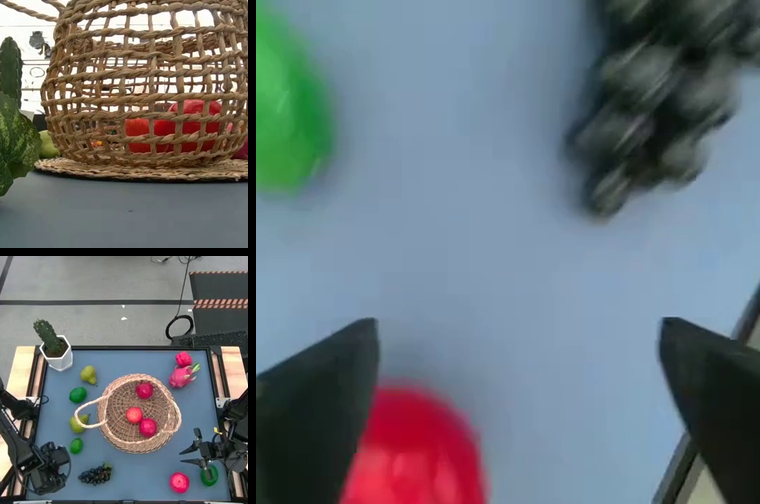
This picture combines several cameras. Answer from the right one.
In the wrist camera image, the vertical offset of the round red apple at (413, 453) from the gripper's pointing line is 5 cm down.
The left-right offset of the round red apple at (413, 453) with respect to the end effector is 3 cm to the left.
